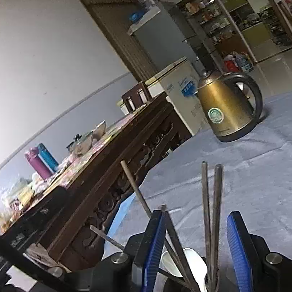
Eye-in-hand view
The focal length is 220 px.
A straight line from the point at 175,151 to the bronze electric kettle at 228,108 would be 0.34 m long.
The bronze electric kettle at 228,108 appears at a camera distance of 0.63 m.
A straight line from the point at 273,166 to the point at 143,229 would be 0.38 m long.
The direct distance between the point at 280,82 and the point at 48,136 works out to 2.71 m.
The point at 280,82 has a depth from the camera of 2.37 m.
The point at 143,229 and the point at 119,1 differ in depth, and the closer of them is the point at 143,229.
From where the picture was taken, the point at 48,136 is about 1.75 m away.
